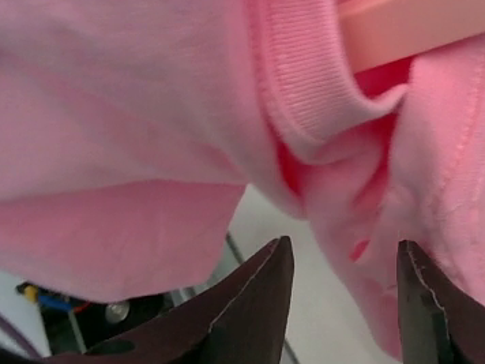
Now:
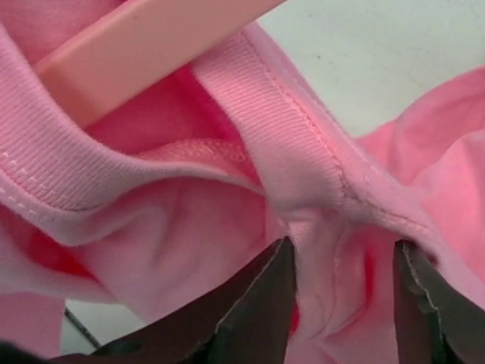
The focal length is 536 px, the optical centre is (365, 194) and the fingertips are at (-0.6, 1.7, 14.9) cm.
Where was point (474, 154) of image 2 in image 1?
out of view
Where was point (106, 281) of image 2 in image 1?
[308, 200]
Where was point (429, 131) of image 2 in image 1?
out of view
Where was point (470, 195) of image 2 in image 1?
out of view
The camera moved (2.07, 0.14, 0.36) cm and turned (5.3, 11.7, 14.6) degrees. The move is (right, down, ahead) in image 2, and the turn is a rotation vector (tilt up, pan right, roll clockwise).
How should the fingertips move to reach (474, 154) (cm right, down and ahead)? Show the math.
In image 1: out of view, so can't triangulate
Depth by eye ~ 33.3 cm
Right of the camera = (x - centre x) * depth / focal length = (474 - 365) * 33.3 / 536 = 6.8 cm
Down from the camera = (y - centre y) * depth / focal length = (154 - 194) * 33.3 / 536 = -2.5 cm
Offset = (right, down, depth) - fingertips = (6.8, -2.5, 33.3) - (-0.6, 1.7, 14.9) = (7.4, -4.2, 18.4) cm
Would the fingertips close on that exact spot? no
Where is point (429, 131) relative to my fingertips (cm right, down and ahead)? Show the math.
In image 1: out of view, so can't triangulate
Depth by eye ~ 36.1 cm
Right of the camera = (x - centre x) * depth / focal length = (429 - 365) * 36.1 / 536 = 4.3 cm
Down from the camera = (y - centre y) * depth / focal length = (131 - 194) * 36.1 / 536 = -4.2 cm
Offset = (right, down, depth) - fingertips = (4.3, -4.2, 36.1) - (-0.6, 1.7, 14.9) = (4.9, -5.9, 21.2) cm
Would the fingertips close on that exact spot? no
